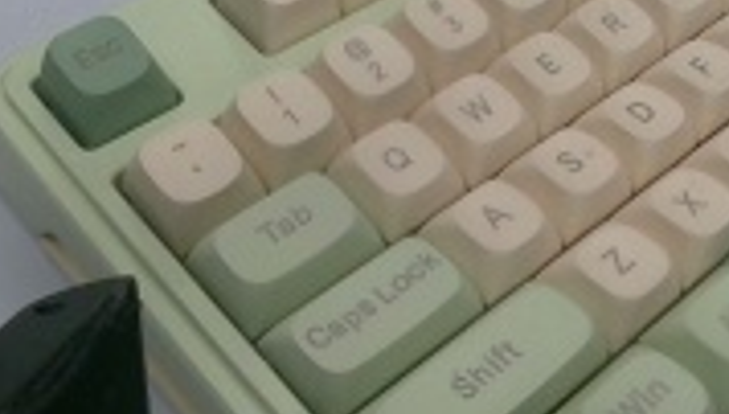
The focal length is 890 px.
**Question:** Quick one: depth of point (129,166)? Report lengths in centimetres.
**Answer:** 14.8 cm

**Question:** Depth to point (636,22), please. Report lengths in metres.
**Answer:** 0.176 m

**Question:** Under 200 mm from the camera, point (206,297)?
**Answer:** Yes

